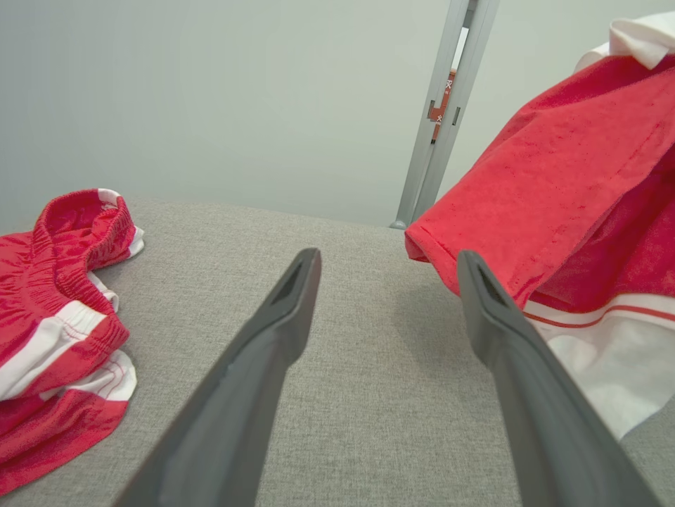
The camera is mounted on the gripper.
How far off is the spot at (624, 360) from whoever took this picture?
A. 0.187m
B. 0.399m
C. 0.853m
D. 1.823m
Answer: A. 0.187m
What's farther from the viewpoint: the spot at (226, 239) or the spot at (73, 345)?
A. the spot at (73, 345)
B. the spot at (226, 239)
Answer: B. the spot at (226, 239)
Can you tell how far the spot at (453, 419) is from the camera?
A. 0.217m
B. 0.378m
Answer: A. 0.217m
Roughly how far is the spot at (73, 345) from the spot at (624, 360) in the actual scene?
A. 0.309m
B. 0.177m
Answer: A. 0.309m
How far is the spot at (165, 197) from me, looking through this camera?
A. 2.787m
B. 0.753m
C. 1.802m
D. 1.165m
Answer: B. 0.753m
